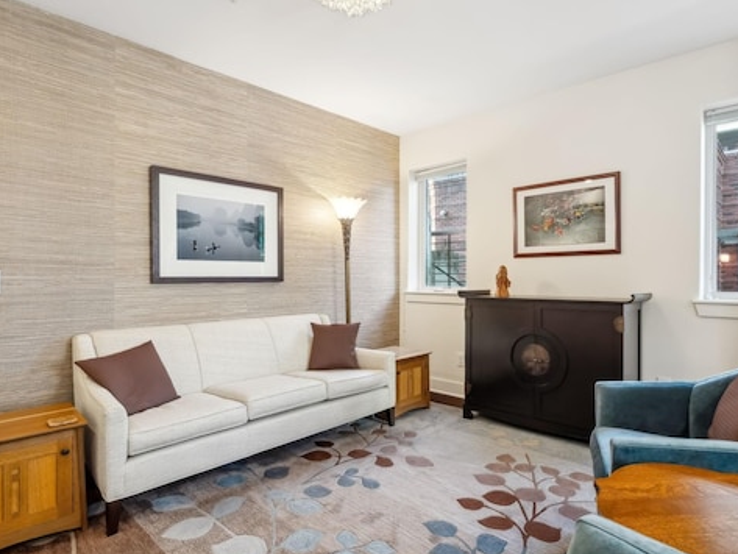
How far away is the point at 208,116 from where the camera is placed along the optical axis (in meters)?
3.30

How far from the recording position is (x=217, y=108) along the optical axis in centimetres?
335

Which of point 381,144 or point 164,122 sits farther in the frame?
point 381,144

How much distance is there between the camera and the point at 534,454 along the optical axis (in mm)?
2886

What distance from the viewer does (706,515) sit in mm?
1047

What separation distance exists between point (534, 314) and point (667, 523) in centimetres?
230

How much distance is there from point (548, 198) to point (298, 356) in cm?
236

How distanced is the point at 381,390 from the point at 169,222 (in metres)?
1.91

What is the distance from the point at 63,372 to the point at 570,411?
3.18 m

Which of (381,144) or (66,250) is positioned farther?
(381,144)

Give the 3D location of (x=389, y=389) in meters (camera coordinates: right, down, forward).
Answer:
(0.16, 0.85, 3.44)

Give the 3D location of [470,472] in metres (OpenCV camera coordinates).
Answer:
(0.61, 1.16, 2.66)

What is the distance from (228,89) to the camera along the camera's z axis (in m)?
3.40

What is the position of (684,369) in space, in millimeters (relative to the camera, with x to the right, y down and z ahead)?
(2125, 619, 2914)

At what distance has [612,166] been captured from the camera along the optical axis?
3.23 meters

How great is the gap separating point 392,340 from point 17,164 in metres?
3.26

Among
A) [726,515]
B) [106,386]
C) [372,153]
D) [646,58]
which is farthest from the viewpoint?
[372,153]

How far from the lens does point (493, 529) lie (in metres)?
2.04

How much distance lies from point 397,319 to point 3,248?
3.17 meters

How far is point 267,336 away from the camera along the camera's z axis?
11.2ft

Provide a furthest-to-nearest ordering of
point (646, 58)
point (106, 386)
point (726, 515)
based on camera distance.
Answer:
point (646, 58) > point (106, 386) > point (726, 515)

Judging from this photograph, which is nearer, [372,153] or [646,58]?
[646,58]

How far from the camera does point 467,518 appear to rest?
2145mm
